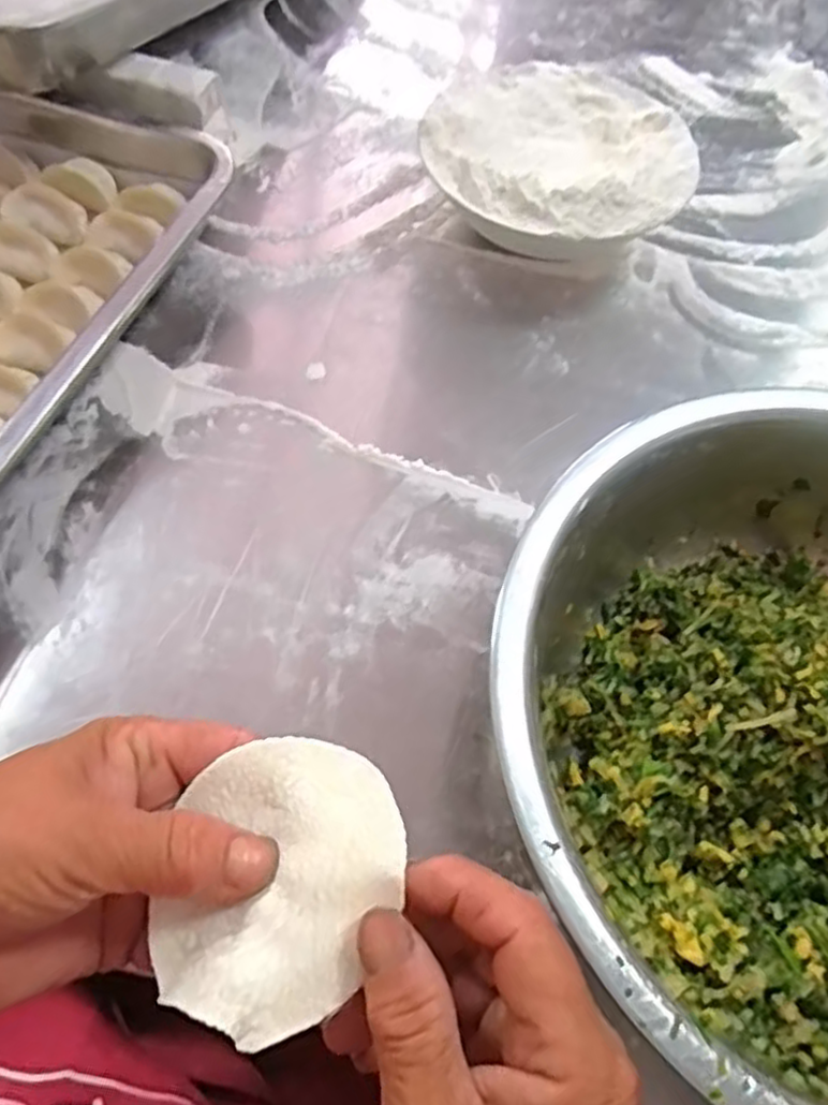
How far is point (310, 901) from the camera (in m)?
0.204
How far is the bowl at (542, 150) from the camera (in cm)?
48.8
